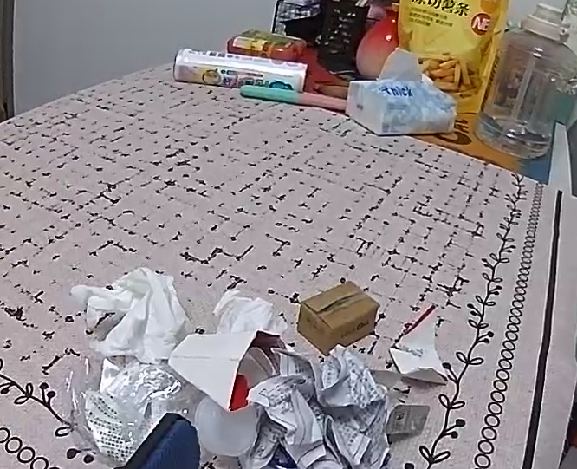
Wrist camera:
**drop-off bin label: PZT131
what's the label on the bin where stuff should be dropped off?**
the drop-off bin label is PZT131.

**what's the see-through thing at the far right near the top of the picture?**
a clear plastic bottle

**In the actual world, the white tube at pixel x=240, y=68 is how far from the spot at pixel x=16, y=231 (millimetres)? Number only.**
452

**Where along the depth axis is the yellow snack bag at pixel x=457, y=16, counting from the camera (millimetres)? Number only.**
789

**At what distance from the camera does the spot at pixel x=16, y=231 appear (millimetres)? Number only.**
420

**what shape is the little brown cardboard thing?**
it's a small rectangular box.

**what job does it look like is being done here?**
it looks like trash is being cleared off the table.

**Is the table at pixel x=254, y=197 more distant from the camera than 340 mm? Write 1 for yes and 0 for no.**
1

